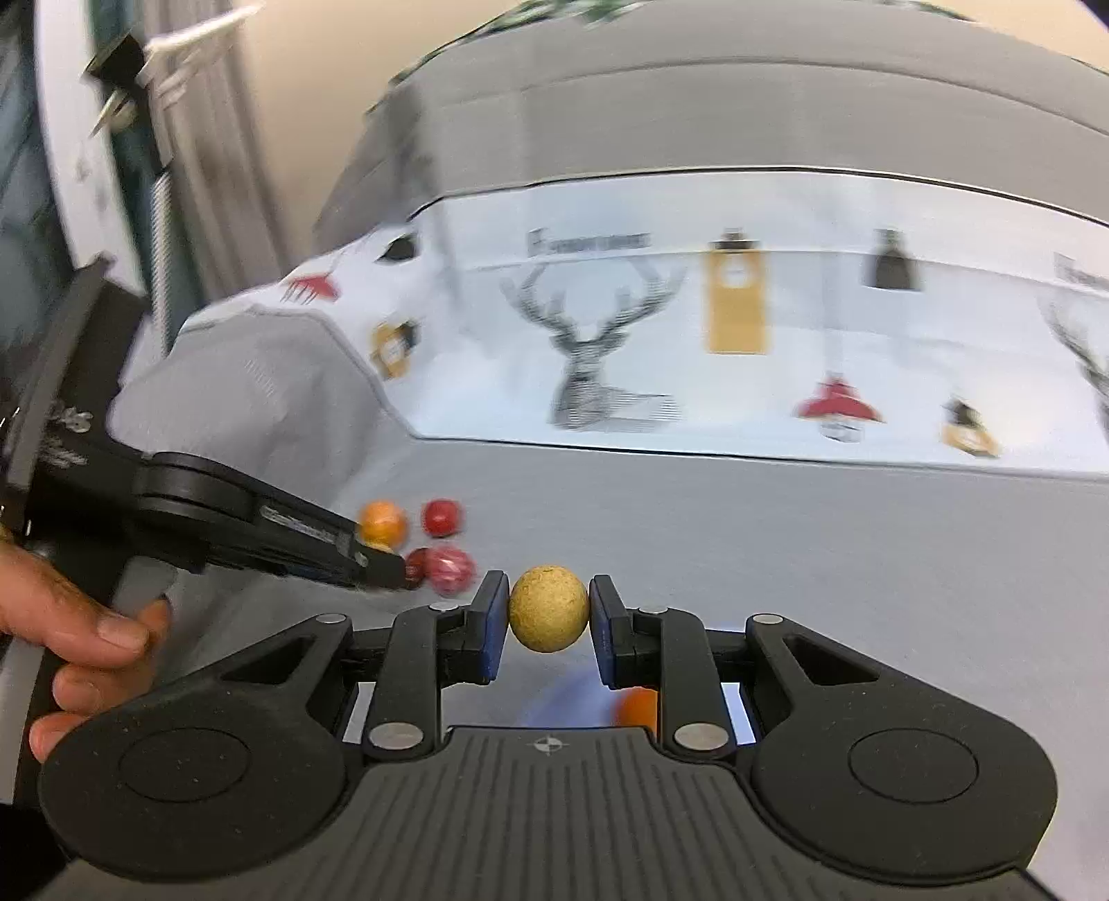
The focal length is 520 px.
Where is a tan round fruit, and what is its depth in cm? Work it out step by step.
Pixel: (548, 608)
Endpoints: (548, 565), (548, 653)
Apparent size = 653 - 565 = 88 px
Real size ≈ 2.3 cm
Distance = focal length × real size / apparent size = 520 × 2.3 / 88 = 13.6 cm
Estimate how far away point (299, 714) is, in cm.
5.7
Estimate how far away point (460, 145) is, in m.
0.512
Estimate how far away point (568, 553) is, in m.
0.361
